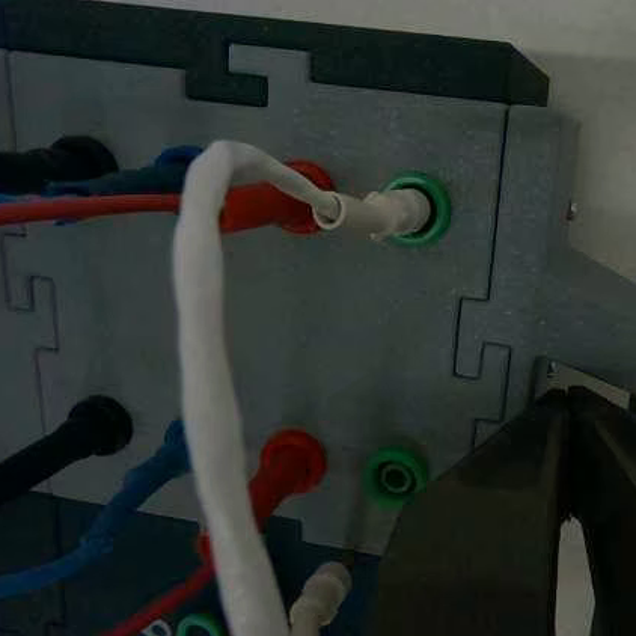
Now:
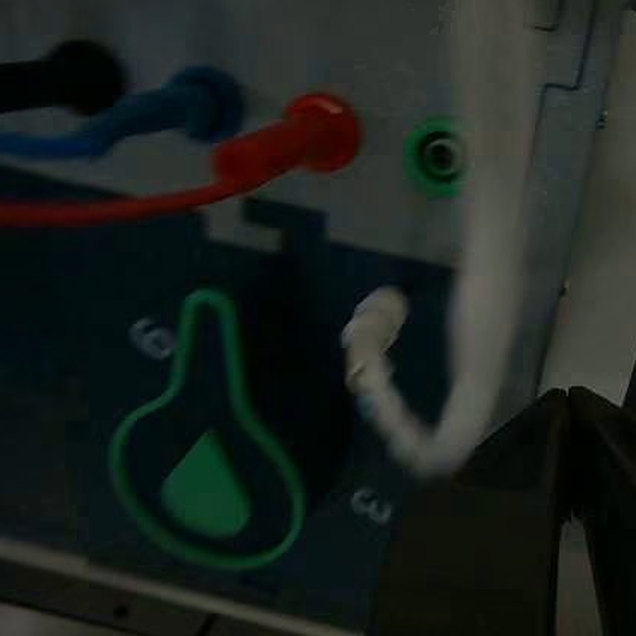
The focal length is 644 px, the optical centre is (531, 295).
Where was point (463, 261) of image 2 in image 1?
hidden
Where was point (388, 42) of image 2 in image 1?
[343, 392]
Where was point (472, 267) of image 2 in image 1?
hidden
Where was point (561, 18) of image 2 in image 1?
[479, 378]
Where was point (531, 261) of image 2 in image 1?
hidden
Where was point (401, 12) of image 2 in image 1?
[352, 371]
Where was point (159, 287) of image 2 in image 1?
[161, 581]
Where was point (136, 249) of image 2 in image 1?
[141, 551]
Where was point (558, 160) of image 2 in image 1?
hidden
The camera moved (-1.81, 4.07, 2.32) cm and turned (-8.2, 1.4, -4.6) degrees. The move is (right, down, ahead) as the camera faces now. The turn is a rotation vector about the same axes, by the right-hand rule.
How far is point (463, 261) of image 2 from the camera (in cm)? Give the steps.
Same point in image 1: hidden, so can't triangulate
Depth by eye ≈ 12.0 cm
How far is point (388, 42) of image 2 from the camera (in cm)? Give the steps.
Same point in image 1: (343, 392)
Lens distortion: small
With the camera's turn undone = (343, 392) rotated by (8.2, -1.4, 4.6) degrees = (324, 284)
Parallax in y = 284 - 42 = 242 px
Pixels from centre = 284 - 295 = -11 px
Depth = (focal length × move down - pixels from centre × move ahead) / parallax = (644 × 4.07 - (-11) × 2.32) / 242 = (2621.08 - (-25.52)) / 242 = 2646.6 / 242 = 10.9 cm
